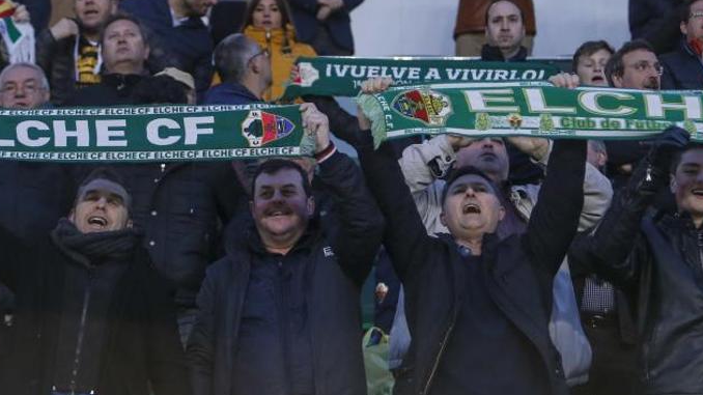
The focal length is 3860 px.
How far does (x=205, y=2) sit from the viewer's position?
24.1 metres

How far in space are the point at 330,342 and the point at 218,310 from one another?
568mm

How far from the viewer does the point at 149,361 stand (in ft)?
52.9

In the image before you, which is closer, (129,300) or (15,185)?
(129,300)

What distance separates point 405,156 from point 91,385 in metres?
2.83

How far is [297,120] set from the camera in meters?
16.2

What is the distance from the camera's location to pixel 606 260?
1606 centimetres

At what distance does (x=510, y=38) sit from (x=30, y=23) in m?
3.28

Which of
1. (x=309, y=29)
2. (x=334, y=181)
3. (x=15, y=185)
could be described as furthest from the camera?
(x=309, y=29)

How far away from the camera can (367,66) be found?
20237 mm

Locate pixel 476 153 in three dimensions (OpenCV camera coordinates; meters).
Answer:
(0.57, -0.20, 17.50)

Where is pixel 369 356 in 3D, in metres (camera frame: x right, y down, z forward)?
(0.10, 0.83, 20.29)

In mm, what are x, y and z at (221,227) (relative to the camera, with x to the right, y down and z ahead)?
(-665, 154, 19732)

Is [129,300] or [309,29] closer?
[129,300]

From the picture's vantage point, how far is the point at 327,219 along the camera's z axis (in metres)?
16.9

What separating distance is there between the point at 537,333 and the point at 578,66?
250 inches

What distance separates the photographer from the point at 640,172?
1568 centimetres

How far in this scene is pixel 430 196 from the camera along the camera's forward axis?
57.7 ft

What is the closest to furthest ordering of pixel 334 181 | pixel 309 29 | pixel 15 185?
pixel 334 181
pixel 15 185
pixel 309 29

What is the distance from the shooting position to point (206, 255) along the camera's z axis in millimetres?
19091

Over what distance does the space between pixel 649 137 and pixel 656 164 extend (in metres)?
0.57

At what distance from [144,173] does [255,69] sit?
2087mm

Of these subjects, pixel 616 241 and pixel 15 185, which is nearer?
pixel 616 241
